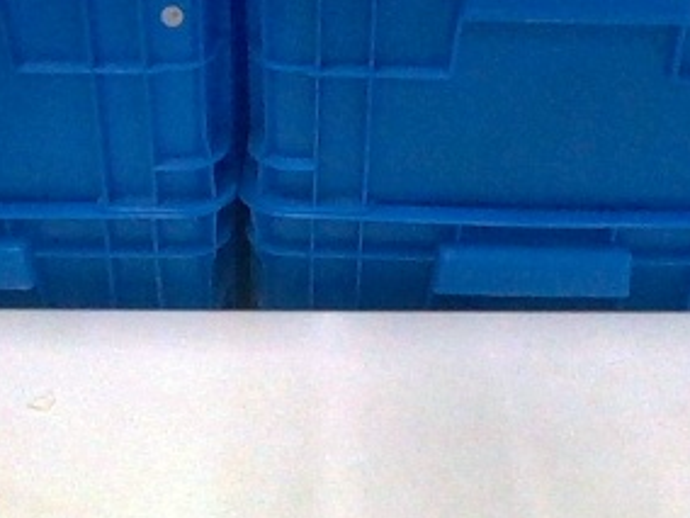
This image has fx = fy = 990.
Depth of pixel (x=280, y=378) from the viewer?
The distance between the lens and pixel (x=280, y=378) is 0.485 m.
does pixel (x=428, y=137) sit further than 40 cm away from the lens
yes
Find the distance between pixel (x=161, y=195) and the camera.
In camera coordinates, pixel (x=161, y=195) has a depth of 0.503 m.
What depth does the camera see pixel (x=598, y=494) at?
Along the camera's viewing axis, pixel (x=598, y=494) is 0.433 m out.
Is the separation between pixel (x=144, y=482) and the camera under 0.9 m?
yes
